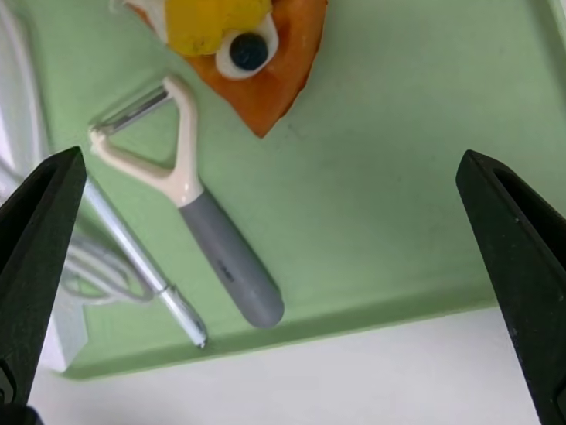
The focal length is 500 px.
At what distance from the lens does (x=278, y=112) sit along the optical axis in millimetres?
199

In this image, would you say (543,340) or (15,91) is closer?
(543,340)

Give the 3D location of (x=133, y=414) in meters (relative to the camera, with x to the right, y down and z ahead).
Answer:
(-0.122, 0.164, 0.402)

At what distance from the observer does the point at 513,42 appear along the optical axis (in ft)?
0.637

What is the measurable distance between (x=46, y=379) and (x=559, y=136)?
40.7 centimetres

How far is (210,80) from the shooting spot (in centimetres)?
19.1

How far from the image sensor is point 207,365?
1.133ft

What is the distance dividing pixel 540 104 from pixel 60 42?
21.5cm

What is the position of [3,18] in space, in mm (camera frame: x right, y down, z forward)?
(-131, -91, 218)

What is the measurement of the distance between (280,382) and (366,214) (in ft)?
0.480

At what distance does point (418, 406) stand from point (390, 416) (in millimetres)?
21

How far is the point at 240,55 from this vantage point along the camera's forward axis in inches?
6.52

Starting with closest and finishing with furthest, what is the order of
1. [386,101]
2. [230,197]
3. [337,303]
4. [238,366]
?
1. [386,101]
2. [230,197]
3. [337,303]
4. [238,366]

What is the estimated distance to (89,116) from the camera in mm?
253

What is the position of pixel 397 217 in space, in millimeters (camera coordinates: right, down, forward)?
(53, 2, 245)

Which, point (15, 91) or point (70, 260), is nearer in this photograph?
point (15, 91)

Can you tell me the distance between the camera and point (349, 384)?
0.320m

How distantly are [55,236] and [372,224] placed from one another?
0.587 ft

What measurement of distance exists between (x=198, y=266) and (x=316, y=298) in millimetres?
70

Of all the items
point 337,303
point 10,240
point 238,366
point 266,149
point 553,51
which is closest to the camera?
point 10,240

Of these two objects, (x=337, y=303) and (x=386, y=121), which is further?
(x=337, y=303)

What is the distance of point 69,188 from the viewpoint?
0.101 metres

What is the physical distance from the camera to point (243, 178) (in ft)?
0.829
